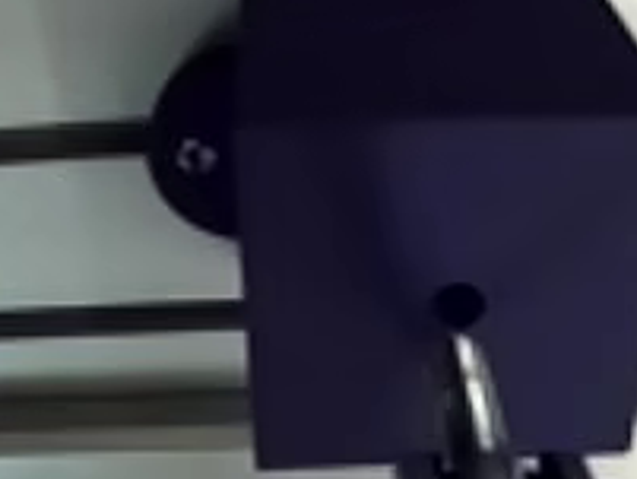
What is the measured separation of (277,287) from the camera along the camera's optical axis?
209 mm

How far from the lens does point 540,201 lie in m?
0.202

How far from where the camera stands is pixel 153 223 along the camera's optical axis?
0.283 meters

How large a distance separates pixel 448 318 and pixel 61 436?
134 mm

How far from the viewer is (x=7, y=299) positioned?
0.959ft

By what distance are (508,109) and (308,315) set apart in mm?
50

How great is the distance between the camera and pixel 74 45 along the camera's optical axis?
0.258m

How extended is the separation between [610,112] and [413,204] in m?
0.036

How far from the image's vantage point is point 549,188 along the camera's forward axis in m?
0.201

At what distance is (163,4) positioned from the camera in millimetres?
255

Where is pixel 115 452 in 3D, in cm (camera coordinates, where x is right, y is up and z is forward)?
(-5.2, -5.4, 30.6)

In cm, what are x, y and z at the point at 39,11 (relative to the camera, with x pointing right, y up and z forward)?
(-5.9, 5.0, 25.3)

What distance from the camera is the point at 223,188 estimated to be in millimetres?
265

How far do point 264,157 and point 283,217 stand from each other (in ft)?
0.038

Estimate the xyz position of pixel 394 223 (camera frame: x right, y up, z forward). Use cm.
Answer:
(1.3, 0.3, 20.3)

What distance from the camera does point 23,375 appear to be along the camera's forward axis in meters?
0.306

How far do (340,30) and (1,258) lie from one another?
10.9cm
